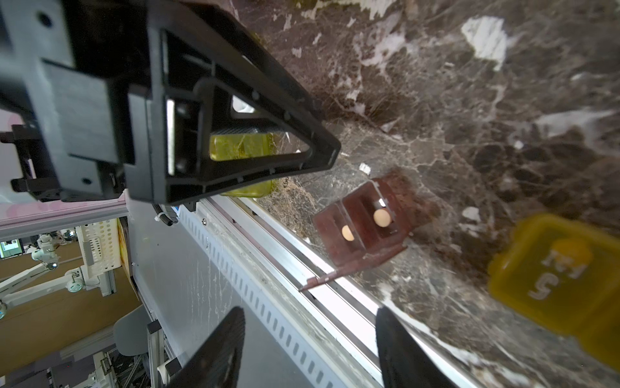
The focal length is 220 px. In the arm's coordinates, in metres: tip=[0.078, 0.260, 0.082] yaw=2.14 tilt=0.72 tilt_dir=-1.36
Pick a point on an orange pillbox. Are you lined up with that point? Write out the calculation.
Orange pillbox: at (553, 272)
Going straight down, the gripper lands at: (378, 251)
Error right in the image ≈ 0.077 m
Error up in the image ≈ 0.026 m (measured parallel to the ground, though from here the point appears below the landing spot)
Image right, in the arm's axes = (cos(yaw), sin(yaw)) = (cos(2.14), sin(2.14)) = (-0.539, 0.842)
Image up, in the arm's axes = (-sin(yaw), cos(yaw)) = (-0.842, -0.539)
Move = error right · image right + error up · image up = 0.077 · (-0.539, 0.842) + 0.026 · (-0.842, -0.539) = (-0.063, 0.051) m
Goal = tip + move = (0.078, 0.260) + (-0.063, 0.051) = (0.015, 0.311) m
Distance to move = √((-0.063)² + 0.051²) = 0.081 m
Lined up (within 0.02 m)? 0.081 ≥ 0.02, so no
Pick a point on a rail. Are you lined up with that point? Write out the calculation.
Rail: at (302, 255)
Going straight down, the gripper lands at: (378, 251)
Error right in the image ≈ -0.071 m
Error up in the image ≈ -0.028 m
Image right, in the arm's axes = (cos(yaw), sin(yaw)) = (cos(2.14), sin(2.14)) = (-0.539, 0.842)
Image up, in the arm's axes = (-sin(yaw), cos(yaw)) = (-0.842, -0.539)
Move = error right · image right + error up · image up = -0.071 · (-0.539, 0.842) + (-0.028) · (-0.842, -0.539) = (0.062, -0.045) m
Goal = tip + move = (0.078, 0.260) + (0.062, -0.045) = (0.140, 0.215) m
Distance to move = √(0.062² + (-0.045)²) = 0.077 m
Lined up (within 0.02 m)? 0.077 ≥ 0.02, so no
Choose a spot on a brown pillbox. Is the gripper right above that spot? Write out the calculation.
Brown pillbox: at (365, 221)
Going straight down, the gripper lands at: (378, 251)
Error right in the image ≈ -0.002 m
Error up in the image ≈ 0.025 m
Image right, in the arm's axes = (cos(yaw), sin(yaw)) = (cos(2.14), sin(2.14)) = (-0.539, 0.842)
Image up, in the arm's axes = (-sin(yaw), cos(yaw)) = (-0.842, -0.539)
Move = error right · image right + error up · image up = -0.002 · (-0.539, 0.842) + 0.025 · (-0.842, -0.539) = (-0.020, -0.015) m
Goal = tip + move = (0.078, 0.260) + (-0.020, -0.015) = (0.058, 0.245) m
Distance to move = √((-0.020)² + (-0.015)²) = 0.025 m
Lined up (within 0.02 m)? 0.025 ≥ 0.02, so no
